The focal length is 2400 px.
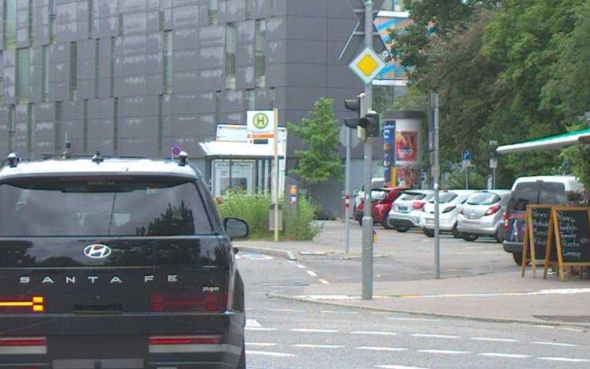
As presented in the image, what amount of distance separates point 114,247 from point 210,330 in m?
0.81

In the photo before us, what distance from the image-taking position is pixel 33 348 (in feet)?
46.6

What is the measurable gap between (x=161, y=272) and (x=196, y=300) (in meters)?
0.28

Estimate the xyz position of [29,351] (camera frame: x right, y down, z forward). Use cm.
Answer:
(-159, 99, 1424)

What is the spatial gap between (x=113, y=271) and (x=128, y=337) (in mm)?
415

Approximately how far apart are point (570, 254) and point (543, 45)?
1149 inches

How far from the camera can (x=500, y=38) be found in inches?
3089

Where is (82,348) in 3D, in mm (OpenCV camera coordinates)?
(-1266, 971, 14254)

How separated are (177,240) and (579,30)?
54.9m

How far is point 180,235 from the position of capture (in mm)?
14359

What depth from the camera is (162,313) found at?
14.4 m

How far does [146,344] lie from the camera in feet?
46.9

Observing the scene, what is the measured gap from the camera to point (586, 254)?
3980cm

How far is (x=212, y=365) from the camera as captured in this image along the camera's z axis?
14305 mm

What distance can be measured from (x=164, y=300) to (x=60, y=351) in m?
0.73

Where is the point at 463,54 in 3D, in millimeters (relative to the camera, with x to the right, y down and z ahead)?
(5564, -4277, 80054)

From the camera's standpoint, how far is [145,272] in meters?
14.3

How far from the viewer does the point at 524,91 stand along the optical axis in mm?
78140
